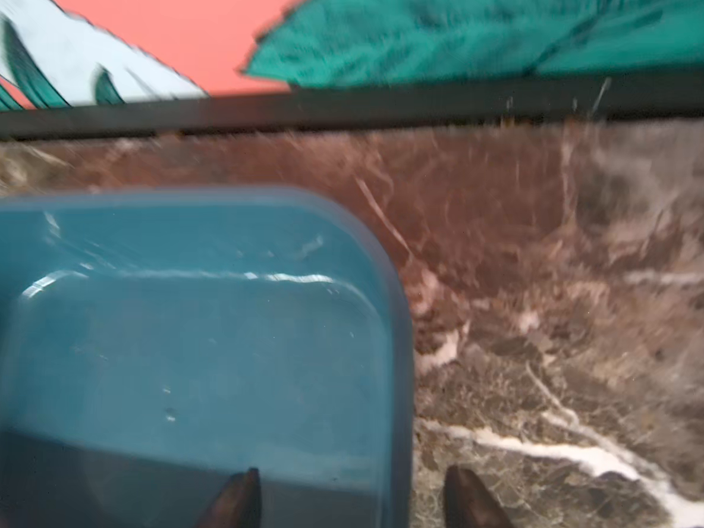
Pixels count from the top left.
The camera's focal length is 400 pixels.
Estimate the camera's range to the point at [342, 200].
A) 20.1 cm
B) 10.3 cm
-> A
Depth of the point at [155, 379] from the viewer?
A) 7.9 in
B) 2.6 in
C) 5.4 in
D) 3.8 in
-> A
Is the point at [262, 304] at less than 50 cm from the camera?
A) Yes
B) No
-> A
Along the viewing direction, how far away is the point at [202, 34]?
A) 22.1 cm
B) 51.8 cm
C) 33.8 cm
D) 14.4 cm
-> A
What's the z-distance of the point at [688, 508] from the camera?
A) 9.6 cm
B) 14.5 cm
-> B
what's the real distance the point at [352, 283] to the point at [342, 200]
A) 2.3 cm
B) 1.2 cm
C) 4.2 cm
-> C
